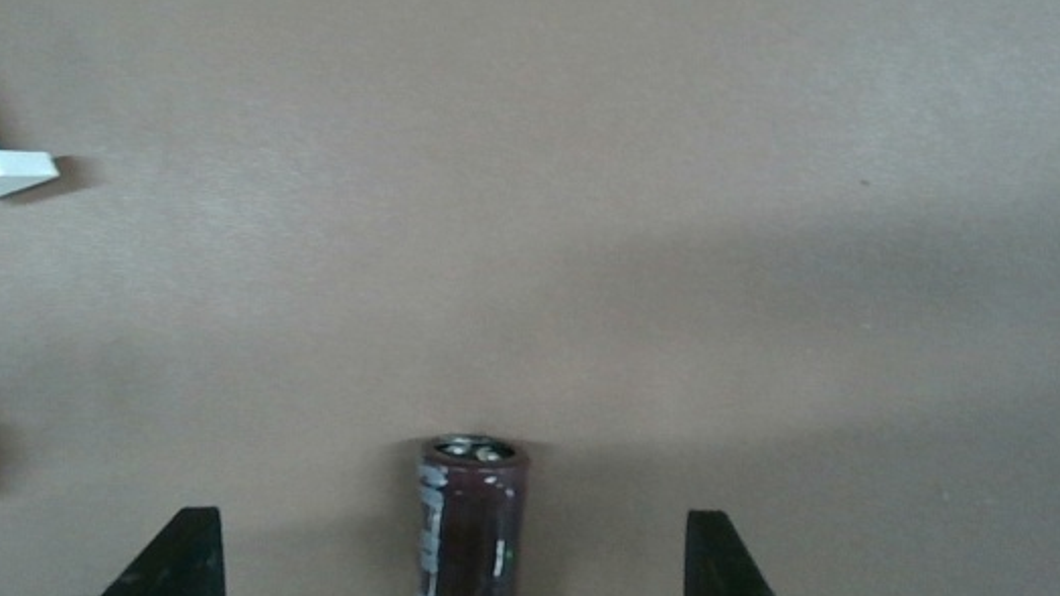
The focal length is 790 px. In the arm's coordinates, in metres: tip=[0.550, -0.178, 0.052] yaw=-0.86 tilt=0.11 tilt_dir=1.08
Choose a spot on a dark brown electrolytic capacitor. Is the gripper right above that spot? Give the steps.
Dark brown electrolytic capacitor: pixel (471, 475)
Where the gripper would land: (466, 508)
Offset right in the picture ~ 0.001 m
Offset up in the picture ~ 0.009 m
Picture right, in the arm's axes = (cos(yaw), sin(yaw)) = (cos(-0.86), sin(-0.86)) = (0.652, -0.758)
Picture up, in the arm's axes = (-sin(yaw), cos(yaw)) = (0.758, 0.652)
Move = offset right * picture right + offset up * picture up = 0.001 * (0.652, -0.758) + 0.009 * (0.758, 0.652) = (0.007, 0.005) m
New position = tip + move = (0.550, -0.178) + (0.007, 0.005) = (0.557, -0.173) m
Length of the move = sqrt(0.007**2 + 0.005**2) = 0.009 m
Lined up (within 0.02 m)? 0.009 < 0.02, so yes
